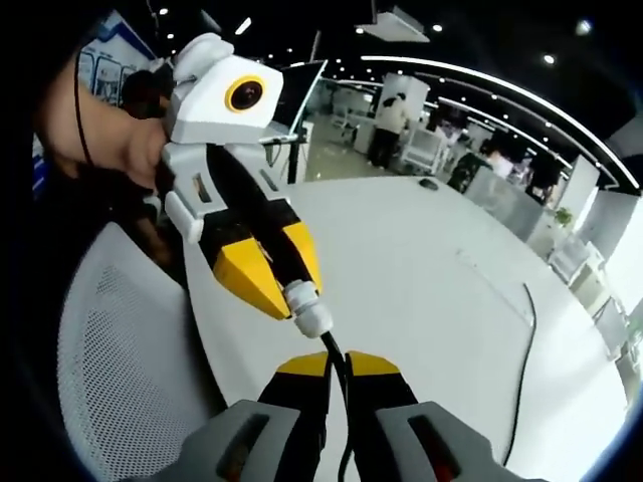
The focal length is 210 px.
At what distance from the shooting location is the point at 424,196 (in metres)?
0.775

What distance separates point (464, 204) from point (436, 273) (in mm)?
648

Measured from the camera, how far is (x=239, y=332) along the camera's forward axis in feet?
0.831

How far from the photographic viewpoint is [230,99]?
94mm

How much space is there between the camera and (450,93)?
3644 mm

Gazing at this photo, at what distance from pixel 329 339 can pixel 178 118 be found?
0.152 m

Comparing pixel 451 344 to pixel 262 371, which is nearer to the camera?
pixel 262 371

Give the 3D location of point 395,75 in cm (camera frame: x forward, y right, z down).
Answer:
(373.3, 156.4, -425.8)

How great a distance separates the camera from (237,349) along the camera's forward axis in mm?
234

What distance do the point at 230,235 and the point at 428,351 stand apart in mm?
314

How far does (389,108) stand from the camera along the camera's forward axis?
273.9cm

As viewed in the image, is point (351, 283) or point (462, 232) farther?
point (462, 232)

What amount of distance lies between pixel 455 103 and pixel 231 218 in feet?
19.790

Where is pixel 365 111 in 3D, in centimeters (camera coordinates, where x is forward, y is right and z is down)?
(451.0, 85.2, -347.3)

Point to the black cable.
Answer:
[339, 365]

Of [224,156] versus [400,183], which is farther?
[400,183]

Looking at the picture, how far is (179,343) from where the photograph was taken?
0.693ft

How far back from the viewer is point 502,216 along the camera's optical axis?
0.812 meters
